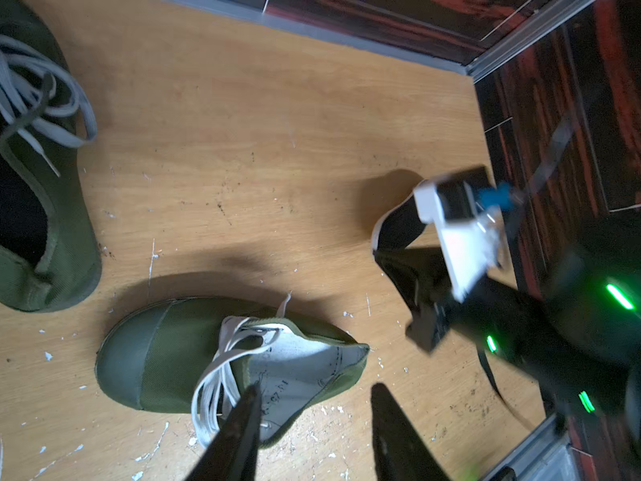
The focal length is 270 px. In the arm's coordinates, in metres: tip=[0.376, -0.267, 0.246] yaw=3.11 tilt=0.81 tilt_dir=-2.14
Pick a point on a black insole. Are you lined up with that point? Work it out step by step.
Black insole: pixel (3, 209)
Going straight down, the gripper lands at: (226, 342)
Error right in the picture: about -0.162 m
Error up in the picture: about 0.095 m
Picture right, in the arm's axes = (cos(yaw), sin(yaw)) = (cos(3.11), sin(3.11)) = (-1.000, 0.032)
Picture up, in the arm's axes = (-sin(yaw), cos(yaw)) = (-0.032, -1.000)
Move = error right * picture right + error up * picture up = -0.162 * (-1.000, 0.032) + 0.095 * (-0.032, -1.000) = (0.159, -0.100) m
Goal = tip + move = (0.376, -0.267) + (0.159, -0.100) = (0.535, -0.367) m
Distance to move = sqrt(0.159^2 + (-0.100)^2) = 0.188 m
Lined up (within 0.02 m)? 0.188 >= 0.02, so no
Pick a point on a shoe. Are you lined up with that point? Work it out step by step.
Shoe: pixel (161, 371)
Going straight down, the gripper lands at: (226, 342)
Error right in the picture: about -0.044 m
Error up in the picture: about -0.026 m
Picture right, in the arm's axes = (cos(yaw), sin(yaw)) = (cos(3.11), sin(3.11)) = (-1.000, 0.032)
Picture up, in the arm's axes = (-sin(yaw), cos(yaw)) = (-0.032, -1.000)
Move = error right * picture right + error up * picture up = -0.044 * (-1.000, 0.032) + (-0.026) * (-0.032, -1.000) = (0.045, 0.025) m
Goal = tip + move = (0.376, -0.267) + (0.045, 0.025) = (0.421, -0.242) m
Distance to move = sqrt(0.045^2 + 0.025^2) = 0.051 m
Lined up (within 0.02 m)? 0.051 >= 0.02, so no
